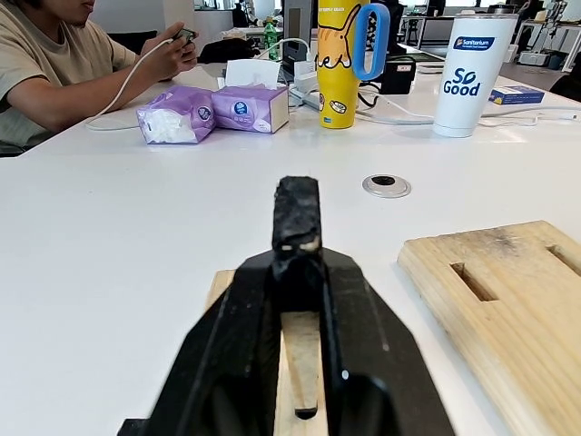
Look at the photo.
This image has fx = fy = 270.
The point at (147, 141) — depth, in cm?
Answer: Around 48.5 cm.
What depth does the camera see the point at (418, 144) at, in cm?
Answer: Around 45.3 cm.
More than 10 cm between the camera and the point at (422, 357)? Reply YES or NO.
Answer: NO.
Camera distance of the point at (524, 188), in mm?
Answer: Around 335 mm.
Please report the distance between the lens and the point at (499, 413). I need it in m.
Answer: Around 0.144 m.
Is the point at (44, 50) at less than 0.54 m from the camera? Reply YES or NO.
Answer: NO.
